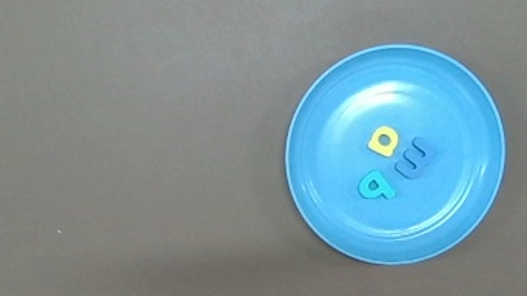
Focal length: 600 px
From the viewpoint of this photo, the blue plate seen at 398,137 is 22 in away.
